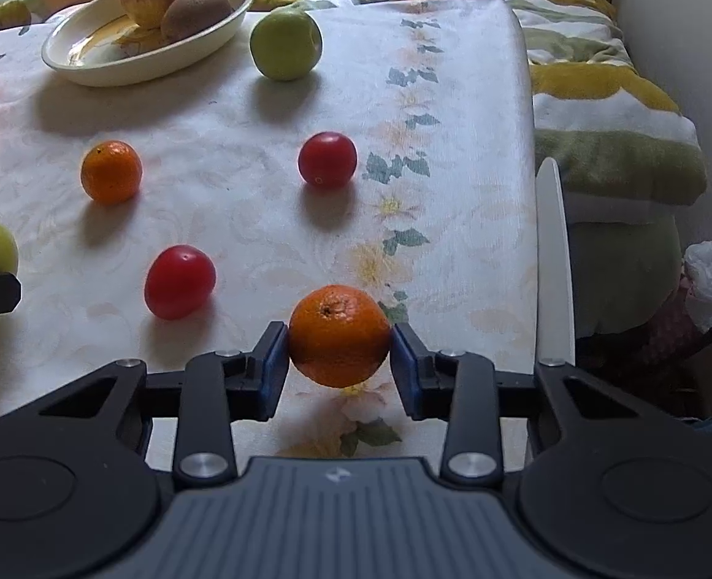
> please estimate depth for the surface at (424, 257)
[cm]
20.9cm
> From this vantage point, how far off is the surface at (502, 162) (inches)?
9.2in
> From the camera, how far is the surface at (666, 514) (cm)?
4.4cm
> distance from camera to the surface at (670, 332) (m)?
0.560m
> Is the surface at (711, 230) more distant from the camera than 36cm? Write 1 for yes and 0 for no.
1
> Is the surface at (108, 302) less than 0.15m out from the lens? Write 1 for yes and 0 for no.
0
